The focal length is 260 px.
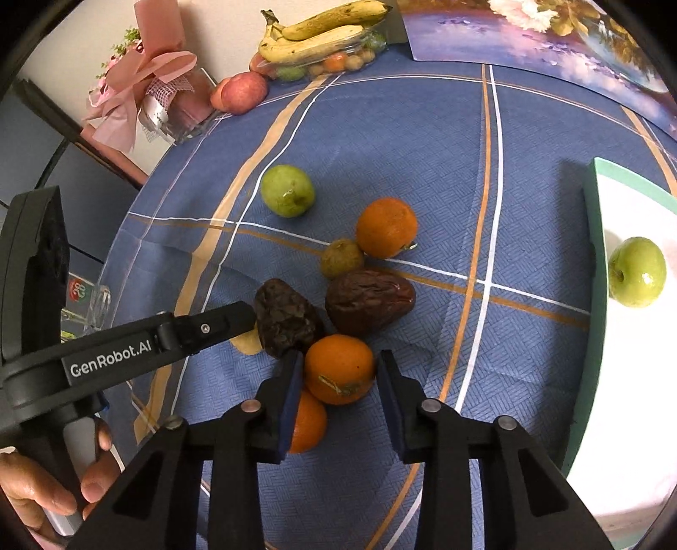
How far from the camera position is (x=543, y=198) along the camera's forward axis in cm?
12.0

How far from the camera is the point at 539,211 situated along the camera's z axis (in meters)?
0.12

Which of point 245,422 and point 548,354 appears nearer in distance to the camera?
point 245,422

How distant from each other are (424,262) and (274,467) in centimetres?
15.4

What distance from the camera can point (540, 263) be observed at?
0.11 metres

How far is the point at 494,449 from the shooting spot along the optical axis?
57 millimetres

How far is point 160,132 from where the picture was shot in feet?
1.05

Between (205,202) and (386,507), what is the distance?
32.0 cm

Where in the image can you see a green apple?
(637, 276)

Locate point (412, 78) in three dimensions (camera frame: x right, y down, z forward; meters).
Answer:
(0.083, -0.235, 0.206)

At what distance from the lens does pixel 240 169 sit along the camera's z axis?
0.826ft

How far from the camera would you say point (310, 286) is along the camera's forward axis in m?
0.17

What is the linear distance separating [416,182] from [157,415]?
0.30 metres

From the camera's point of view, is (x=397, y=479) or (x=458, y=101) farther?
(x=458, y=101)

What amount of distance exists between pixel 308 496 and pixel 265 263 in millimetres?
162

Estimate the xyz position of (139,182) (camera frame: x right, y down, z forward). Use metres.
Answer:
(-1.089, -0.595, 1.031)

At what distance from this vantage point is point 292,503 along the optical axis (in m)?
0.12

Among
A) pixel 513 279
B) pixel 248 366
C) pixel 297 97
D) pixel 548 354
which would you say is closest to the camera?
pixel 548 354
